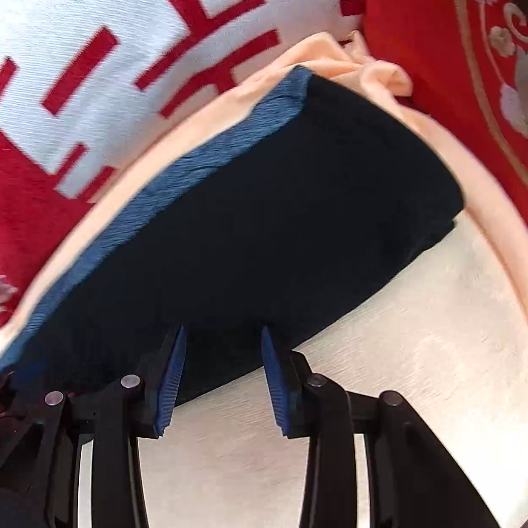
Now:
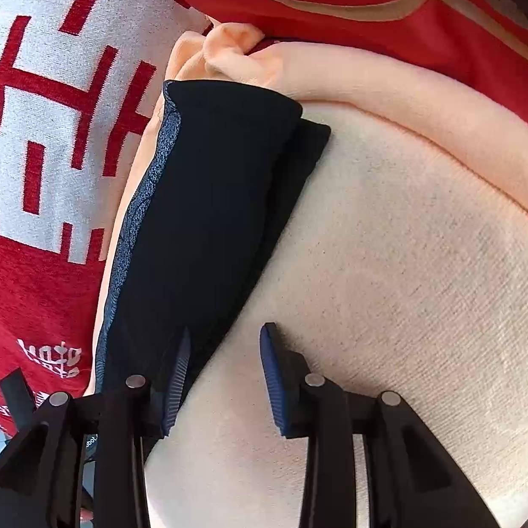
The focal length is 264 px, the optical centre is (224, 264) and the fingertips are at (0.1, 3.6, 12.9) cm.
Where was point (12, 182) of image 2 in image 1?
[49, 63]
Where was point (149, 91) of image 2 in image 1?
[257, 59]
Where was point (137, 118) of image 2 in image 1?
[227, 75]
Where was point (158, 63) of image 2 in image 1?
[285, 40]
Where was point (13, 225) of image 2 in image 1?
[17, 116]
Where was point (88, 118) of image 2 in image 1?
[190, 44]
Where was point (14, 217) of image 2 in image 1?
[24, 107]
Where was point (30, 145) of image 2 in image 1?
[103, 32]
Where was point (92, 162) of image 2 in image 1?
[159, 92]
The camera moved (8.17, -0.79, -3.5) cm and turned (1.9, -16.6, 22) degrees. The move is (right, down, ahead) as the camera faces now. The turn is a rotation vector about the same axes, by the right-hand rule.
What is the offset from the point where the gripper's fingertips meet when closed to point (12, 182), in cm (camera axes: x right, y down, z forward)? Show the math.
Match in image 1: (49, 63)
Lens distortion: noticeable, but triangulation still works here
With the camera's turn undone = (49, 63) rotated by (-1.9, 16.6, -22) degrees = (97, 159)
Disparity in x = 97 - 12 = 85 px
Pixels from centre = 97 - 224 = -127 px
Depth = (focal length * move right - pixels from centre * move ahead) / disparity = (264 * 8.17 - (-127) * (-3.5)) / 85 = (2156.88 - 444.5) / 85 = 1712.38 / 85 = 20.1 cm
Right of the camera ≈ -22.4 cm
Down from the camera ≈ -8.7 cm
From the fingertips = (right, down, depth) - fingertips = (-22.4, -8.7, 20.1) - (0.1, 3.6, 12.9) = (-22.5, -12.3, 7.2) cm
Between the fingers? no
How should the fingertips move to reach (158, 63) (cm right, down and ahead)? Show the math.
Match in image 1: (285, 40)
Lens distortion: too large to triangulate
Depth by eye ≈ 17.8 cm
Right of the camera ≈ -5.9 cm
Down from the camera ≈ -17.8 cm
From the fingertips = (right, down, depth) - fingertips = (-5.9, -17.8, 17.8) - (0.1, 3.6, 12.9) = (-6.0, -21.4, 4.9) cm
Between the fingers? no
